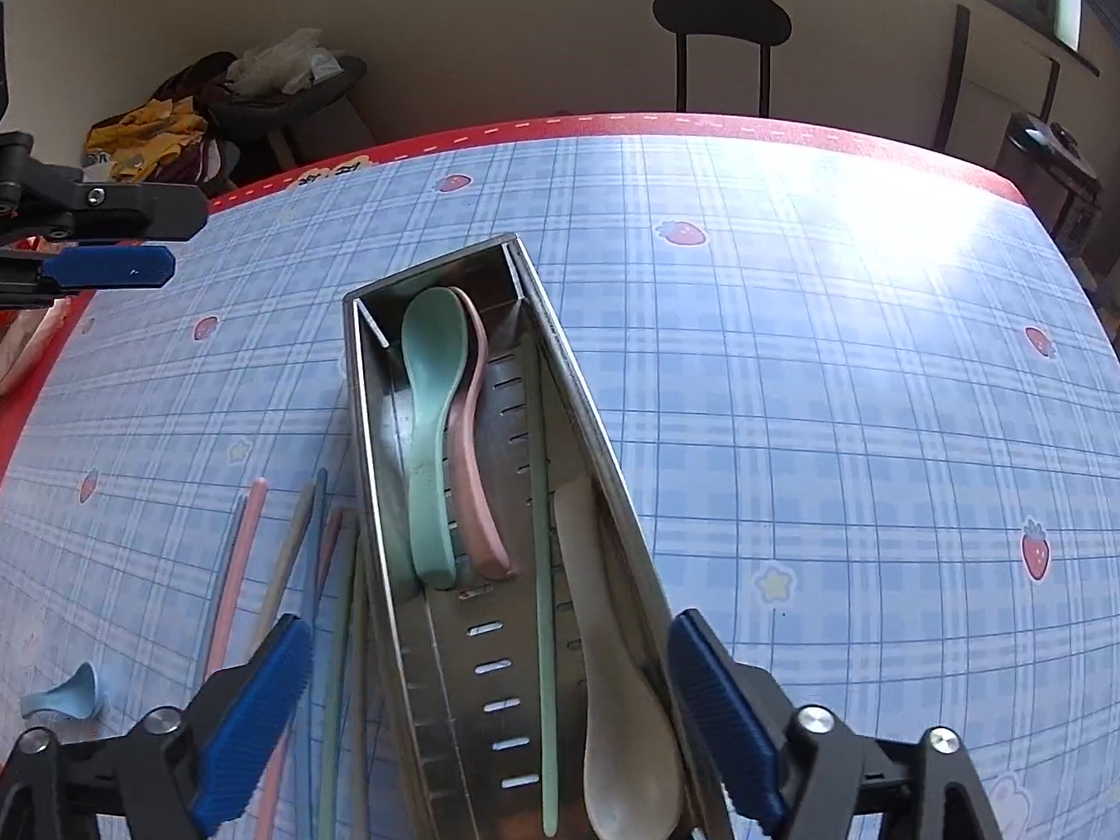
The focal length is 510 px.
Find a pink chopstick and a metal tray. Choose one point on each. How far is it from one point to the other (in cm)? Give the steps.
Pink chopstick: pixel (257, 492), depth ≈ 25.7 cm
Metal tray: pixel (459, 650), depth ≈ 19.6 cm
Gap across the image ≈ 12.9 cm
Depth gap = 25.7 − 19.6 = 6.1 cm
Distance = √(gap across the image² + depth gap²) = √(12.9² + 6.1²) = 14.3 cm
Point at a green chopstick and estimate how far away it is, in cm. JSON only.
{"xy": [533, 381], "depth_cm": 23.7}
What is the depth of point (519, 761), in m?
0.17
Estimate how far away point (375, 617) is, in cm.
16.9
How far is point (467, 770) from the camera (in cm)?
17.4
